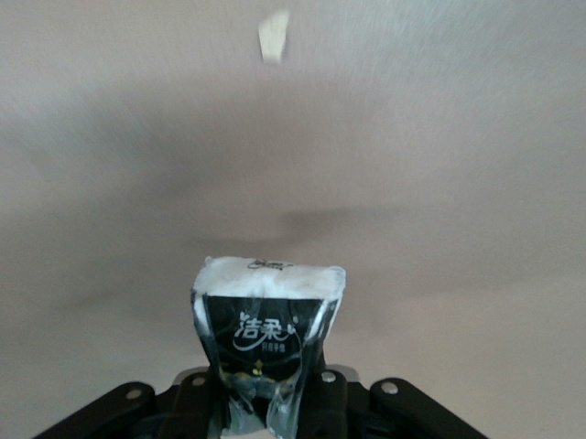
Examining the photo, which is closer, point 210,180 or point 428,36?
point 428,36

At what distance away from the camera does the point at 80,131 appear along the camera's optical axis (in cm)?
15.7

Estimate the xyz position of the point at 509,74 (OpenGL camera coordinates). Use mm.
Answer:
(91, 62, -149)

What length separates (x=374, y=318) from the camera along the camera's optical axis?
199 mm

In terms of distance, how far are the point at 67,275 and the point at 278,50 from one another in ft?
0.514

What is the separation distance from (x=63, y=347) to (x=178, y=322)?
0.072 metres

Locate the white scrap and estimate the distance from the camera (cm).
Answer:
(274,35), 14.3 cm

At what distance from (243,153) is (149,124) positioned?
0.043 meters

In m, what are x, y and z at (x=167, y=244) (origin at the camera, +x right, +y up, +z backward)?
(-0.065, -0.012, -0.180)

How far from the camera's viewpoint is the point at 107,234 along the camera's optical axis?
0.177m

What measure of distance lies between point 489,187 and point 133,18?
0.173 metres

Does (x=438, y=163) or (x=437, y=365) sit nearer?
(x=438, y=163)

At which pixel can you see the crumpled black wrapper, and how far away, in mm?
(265, 320), 103 mm

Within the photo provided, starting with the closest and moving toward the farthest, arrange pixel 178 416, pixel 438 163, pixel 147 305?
pixel 178 416, pixel 438 163, pixel 147 305

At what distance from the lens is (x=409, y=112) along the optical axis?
0.155m

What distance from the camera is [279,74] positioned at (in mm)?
148

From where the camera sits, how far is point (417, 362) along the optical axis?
0.212 metres

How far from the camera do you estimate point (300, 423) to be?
8.8 cm

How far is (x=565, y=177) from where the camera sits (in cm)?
16.8
